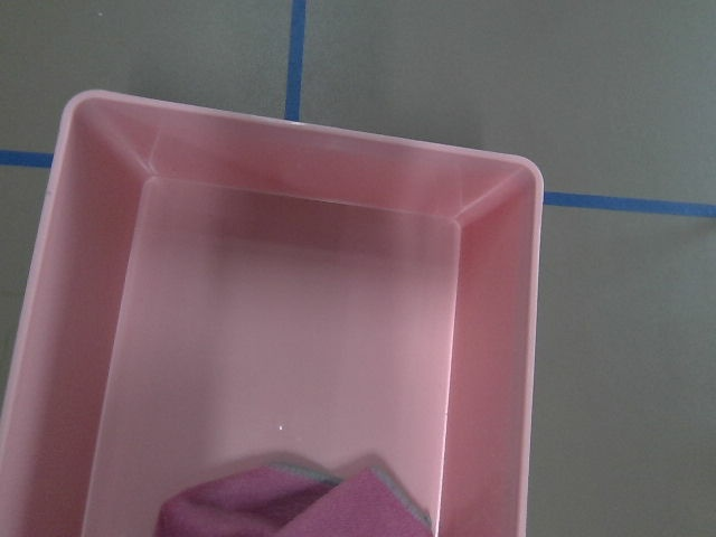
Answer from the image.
the pink bin near (497, 291) depth estimate = 30.7 cm
lens-to-pink cloth near (293, 506) distance = 33.0 cm
pixel (301, 116) camera distance = 37.0 cm
